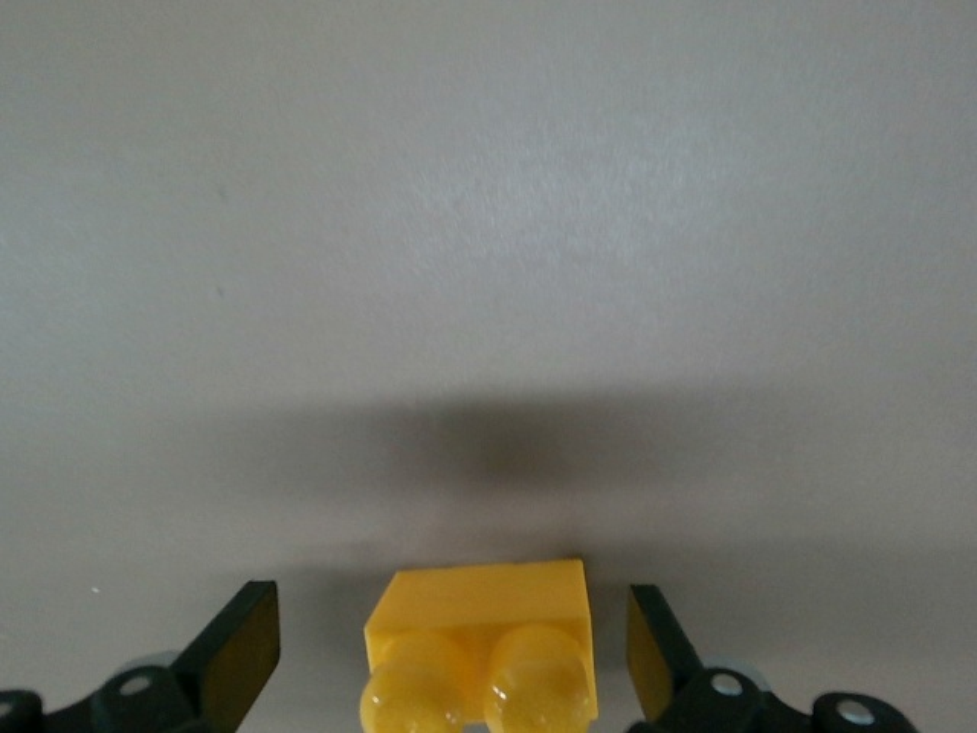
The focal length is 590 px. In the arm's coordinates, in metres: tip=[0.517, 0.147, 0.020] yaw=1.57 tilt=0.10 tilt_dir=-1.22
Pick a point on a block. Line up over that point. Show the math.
Block: at (478, 651)
Spot straight below the gripper: (456, 596)
Offset right in the picture: about 0.008 m
Offset up in the picture: about -0.008 m
Picture right, in the arm's axes = (cos(yaw), sin(yaw)) = (cos(1.57), sin(1.57)) = (0.001, 1.000)
Picture up, in the arm's axes = (-sin(yaw), cos(yaw)) = (-1.000, 0.001)
Move = offset right * picture right + offset up * picture up = 0.008 * (0.001, 1.000) + (-0.008) * (-1.000, 0.001) = (0.008, 0.008) m
Target = tip + move = (0.517, 0.147) + (0.008, 0.008) = (0.525, 0.155) m
Length of the move = sqrt(0.008^2 + 0.008^2) = 0.011 m
Lined up before the move (within 0.02 m)? 0.011 < 0.02, so yes
